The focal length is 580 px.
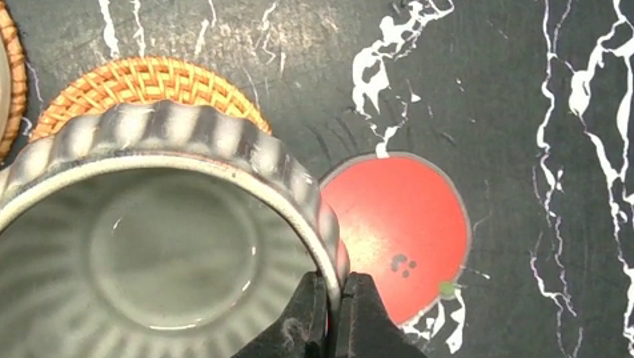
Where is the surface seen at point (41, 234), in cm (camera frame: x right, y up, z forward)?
(-6.9, -1.4, 15.1)

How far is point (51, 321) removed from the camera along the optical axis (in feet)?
0.51

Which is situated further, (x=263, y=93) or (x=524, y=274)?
(x=524, y=274)

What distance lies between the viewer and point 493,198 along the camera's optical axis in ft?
0.89

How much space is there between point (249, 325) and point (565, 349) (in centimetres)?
19.1

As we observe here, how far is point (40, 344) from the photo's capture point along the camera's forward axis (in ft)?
0.50

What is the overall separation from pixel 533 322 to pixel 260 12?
0.20 m

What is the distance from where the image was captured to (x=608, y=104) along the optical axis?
276 millimetres

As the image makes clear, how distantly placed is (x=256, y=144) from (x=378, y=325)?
0.162ft

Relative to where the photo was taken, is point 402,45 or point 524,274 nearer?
point 402,45

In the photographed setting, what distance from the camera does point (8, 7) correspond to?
22.5 cm

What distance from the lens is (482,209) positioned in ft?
0.88

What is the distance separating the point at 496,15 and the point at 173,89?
14.5 cm

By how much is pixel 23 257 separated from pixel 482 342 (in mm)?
211

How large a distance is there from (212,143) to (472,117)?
0.17m

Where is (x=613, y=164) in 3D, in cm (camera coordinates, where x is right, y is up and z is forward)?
(15.0, 0.8, 28.1)

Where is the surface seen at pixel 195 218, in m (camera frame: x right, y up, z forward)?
(-0.036, -0.012, 0.176)

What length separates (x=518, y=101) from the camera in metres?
0.27

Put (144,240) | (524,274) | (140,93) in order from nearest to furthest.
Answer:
(144,240) → (140,93) → (524,274)

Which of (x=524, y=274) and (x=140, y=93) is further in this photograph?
(x=524, y=274)

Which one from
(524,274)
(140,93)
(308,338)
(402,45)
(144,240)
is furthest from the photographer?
(524,274)

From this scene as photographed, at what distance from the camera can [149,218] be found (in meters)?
0.17

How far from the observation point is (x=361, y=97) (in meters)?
0.25
